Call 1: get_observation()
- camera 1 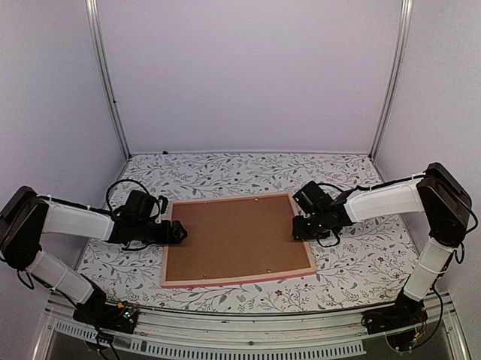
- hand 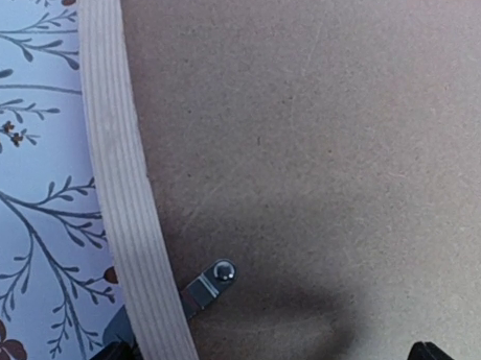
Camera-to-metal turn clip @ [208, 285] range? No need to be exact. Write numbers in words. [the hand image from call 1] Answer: Eleven centimetres
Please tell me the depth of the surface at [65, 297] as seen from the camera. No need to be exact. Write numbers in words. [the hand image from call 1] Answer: Ten centimetres
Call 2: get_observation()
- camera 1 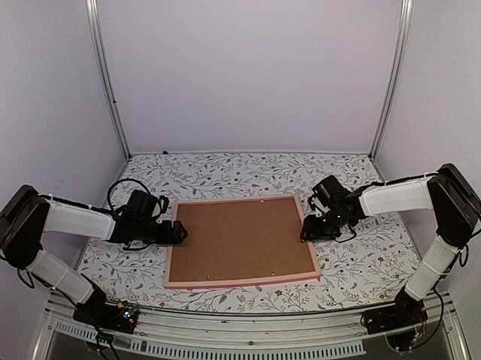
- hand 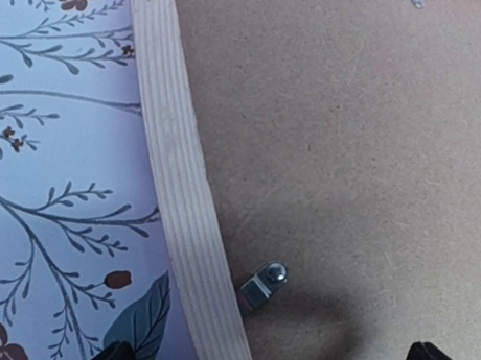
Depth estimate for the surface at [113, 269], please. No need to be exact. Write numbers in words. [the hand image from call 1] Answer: Ten centimetres
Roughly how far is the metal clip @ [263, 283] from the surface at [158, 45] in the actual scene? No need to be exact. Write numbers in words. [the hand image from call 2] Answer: Eight centimetres
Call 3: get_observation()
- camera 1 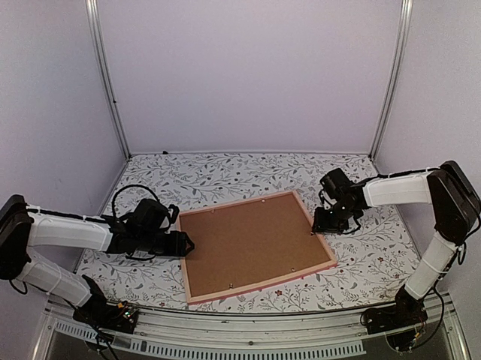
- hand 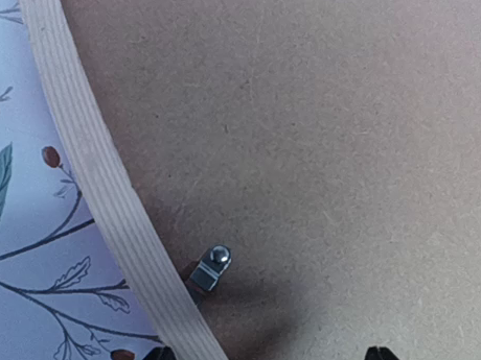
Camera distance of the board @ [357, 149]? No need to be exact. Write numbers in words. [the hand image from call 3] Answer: Fourteen centimetres
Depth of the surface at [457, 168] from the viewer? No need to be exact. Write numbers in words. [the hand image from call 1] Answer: Fourteen centimetres
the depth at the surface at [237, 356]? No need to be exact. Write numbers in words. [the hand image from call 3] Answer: Twelve centimetres
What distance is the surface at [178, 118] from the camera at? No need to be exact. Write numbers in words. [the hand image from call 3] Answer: Twelve centimetres
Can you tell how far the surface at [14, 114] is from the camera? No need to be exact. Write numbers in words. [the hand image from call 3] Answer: Eleven centimetres
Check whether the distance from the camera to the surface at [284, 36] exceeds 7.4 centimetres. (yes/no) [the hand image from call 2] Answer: Yes
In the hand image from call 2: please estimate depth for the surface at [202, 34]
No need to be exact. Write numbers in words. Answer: Twelve centimetres
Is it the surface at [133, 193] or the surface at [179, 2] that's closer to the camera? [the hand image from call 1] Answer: The surface at [133, 193]
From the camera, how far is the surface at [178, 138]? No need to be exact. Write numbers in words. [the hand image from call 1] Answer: Eleven centimetres
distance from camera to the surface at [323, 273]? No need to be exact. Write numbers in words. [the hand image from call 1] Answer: Twelve centimetres
